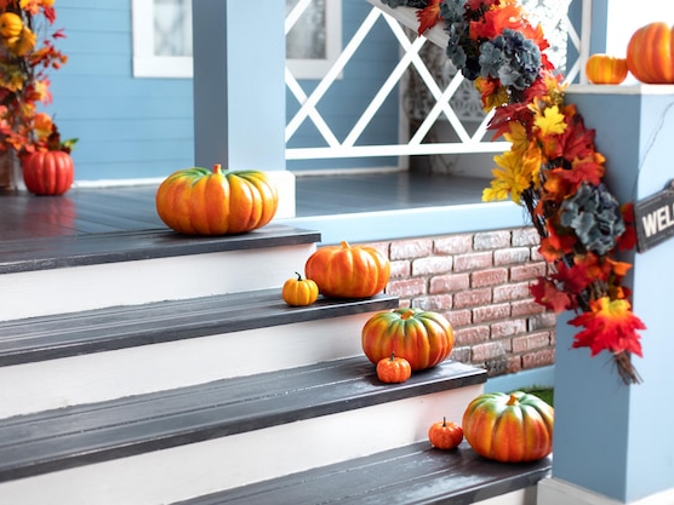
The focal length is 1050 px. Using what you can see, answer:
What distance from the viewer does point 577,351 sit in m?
2.72

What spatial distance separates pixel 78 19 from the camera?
18.1ft

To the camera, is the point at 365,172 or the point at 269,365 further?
the point at 365,172

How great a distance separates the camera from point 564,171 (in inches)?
98.7

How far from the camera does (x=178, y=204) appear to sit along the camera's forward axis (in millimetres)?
3568

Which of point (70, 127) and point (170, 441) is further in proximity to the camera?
point (70, 127)

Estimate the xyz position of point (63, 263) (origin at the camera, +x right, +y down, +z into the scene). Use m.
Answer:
(-0.83, 0.03, 3.19)

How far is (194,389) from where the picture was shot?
10.2 ft

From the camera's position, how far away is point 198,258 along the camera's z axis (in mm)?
3488

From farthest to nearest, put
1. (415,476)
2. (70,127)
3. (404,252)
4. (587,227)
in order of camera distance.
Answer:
1. (70,127)
2. (404,252)
3. (415,476)
4. (587,227)

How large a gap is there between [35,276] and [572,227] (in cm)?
163

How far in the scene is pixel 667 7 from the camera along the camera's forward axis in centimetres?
576

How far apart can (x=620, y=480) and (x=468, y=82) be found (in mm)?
4061

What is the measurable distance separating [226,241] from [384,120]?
3422mm

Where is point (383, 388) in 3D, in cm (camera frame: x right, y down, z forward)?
(14, 41, 314)

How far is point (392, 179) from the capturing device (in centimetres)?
615

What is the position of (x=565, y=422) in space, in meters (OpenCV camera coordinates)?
(0.60, 0.45, 2.76)

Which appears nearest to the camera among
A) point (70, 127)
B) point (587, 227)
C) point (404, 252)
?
point (587, 227)

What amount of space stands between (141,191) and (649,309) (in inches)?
134

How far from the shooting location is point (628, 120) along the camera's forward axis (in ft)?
8.25

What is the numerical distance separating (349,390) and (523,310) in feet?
6.45

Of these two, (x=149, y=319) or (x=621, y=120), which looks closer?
(x=621, y=120)

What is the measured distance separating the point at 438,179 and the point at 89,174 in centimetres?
200
